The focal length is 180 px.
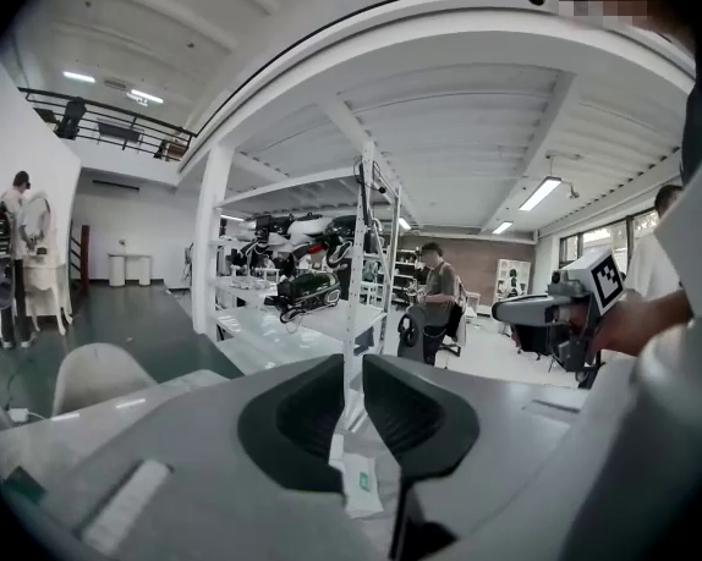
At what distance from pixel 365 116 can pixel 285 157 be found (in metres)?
1.624

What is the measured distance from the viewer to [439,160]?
218.7 cm

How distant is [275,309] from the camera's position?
118.0 centimetres

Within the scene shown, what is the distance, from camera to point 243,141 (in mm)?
1683

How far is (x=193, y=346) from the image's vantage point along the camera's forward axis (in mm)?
1728

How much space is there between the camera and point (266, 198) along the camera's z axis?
1.460 meters

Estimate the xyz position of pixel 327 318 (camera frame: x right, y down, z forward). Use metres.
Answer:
(-0.151, 0.242, 1.157)

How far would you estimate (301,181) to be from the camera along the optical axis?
41.57 inches

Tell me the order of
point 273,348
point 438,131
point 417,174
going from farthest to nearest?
1. point 417,174
2. point 438,131
3. point 273,348

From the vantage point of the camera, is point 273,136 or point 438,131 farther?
point 273,136

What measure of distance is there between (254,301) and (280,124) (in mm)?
2145

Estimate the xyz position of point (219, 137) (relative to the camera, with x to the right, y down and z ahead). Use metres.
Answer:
(-1.669, -1.767, 1.626)

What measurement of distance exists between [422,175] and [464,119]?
1.431 metres

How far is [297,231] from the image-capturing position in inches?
43.68

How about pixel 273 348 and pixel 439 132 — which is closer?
pixel 273 348

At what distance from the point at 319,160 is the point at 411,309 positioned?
111.83 inches

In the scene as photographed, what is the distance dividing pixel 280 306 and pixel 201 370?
0.702m

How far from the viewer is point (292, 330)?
1.822 m

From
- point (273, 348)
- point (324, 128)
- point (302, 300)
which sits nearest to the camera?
point (302, 300)

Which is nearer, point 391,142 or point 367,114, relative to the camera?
point 367,114

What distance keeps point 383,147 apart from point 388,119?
56.2cm

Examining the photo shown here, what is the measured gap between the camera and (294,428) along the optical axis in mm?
69

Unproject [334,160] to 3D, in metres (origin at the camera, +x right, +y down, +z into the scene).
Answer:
(-0.273, -1.953, 2.642)
